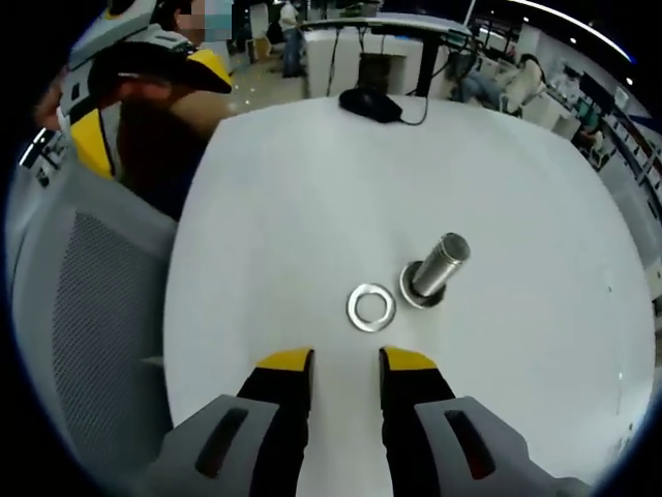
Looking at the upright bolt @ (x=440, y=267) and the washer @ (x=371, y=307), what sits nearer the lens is the upright bolt.
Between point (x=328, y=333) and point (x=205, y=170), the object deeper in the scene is point (x=205, y=170).
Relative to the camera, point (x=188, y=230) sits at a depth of 7.7 in.
